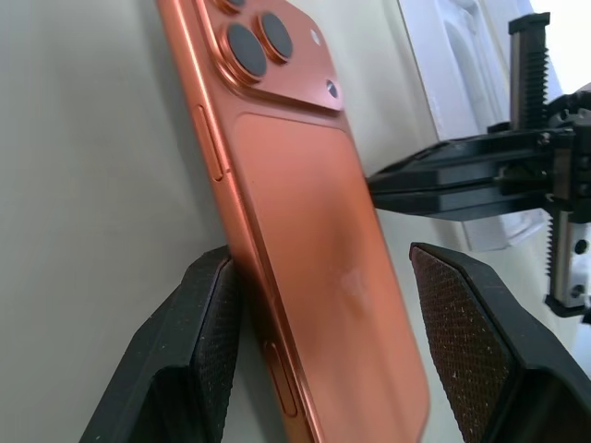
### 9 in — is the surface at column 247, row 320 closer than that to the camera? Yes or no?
yes

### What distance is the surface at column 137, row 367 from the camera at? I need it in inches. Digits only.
2.4

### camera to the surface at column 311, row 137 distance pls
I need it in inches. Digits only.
4.8

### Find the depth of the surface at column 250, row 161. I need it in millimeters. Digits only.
92

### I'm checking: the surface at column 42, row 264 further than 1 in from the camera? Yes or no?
yes

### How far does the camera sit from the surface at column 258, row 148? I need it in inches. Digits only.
3.8

